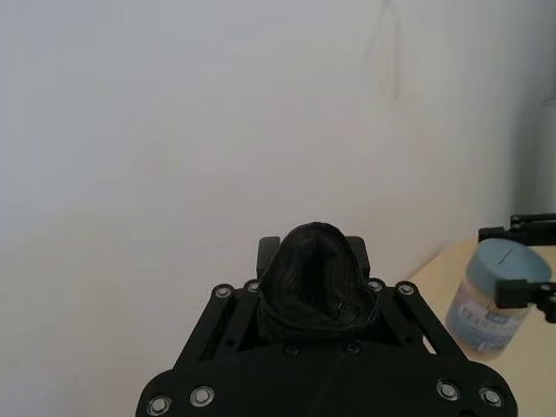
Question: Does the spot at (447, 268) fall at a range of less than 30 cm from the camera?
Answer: No

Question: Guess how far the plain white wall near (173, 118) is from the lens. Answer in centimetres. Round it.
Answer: 29

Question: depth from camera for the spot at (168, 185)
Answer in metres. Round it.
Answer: 0.30

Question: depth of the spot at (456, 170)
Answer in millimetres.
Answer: 667

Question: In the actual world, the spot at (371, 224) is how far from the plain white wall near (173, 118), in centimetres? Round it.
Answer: 30

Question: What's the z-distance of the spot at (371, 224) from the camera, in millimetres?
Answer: 511

